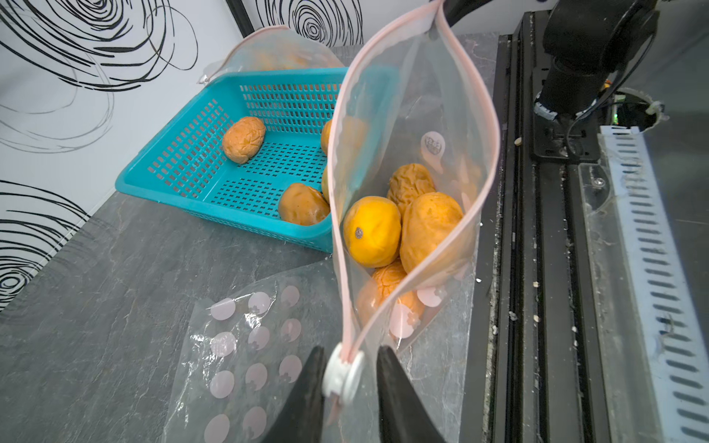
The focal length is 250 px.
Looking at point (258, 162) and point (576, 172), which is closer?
point (576, 172)

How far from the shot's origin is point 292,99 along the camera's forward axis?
41.9cm

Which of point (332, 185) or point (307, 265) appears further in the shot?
point (307, 265)

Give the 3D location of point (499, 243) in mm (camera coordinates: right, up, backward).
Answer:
(171, -22, -288)

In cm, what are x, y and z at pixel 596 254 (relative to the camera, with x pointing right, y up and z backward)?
(25.1, -3.0, -25.5)

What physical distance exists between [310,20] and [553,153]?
0.69 meters

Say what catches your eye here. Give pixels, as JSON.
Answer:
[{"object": "zipper bag", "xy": [421, 96]}]

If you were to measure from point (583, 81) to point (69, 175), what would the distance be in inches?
32.83

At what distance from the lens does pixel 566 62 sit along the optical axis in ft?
0.99

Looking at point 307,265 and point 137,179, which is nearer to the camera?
point 307,265

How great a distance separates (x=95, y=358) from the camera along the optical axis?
0.32 metres

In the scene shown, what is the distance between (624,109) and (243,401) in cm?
59.3

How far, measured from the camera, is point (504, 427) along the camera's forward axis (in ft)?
0.69

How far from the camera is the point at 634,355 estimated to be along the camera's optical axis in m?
0.21

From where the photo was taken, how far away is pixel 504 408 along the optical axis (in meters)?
0.22

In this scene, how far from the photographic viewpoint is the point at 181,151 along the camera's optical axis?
1.324 ft

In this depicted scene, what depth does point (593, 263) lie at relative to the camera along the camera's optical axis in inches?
9.89

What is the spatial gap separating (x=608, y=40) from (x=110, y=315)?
67.9 cm
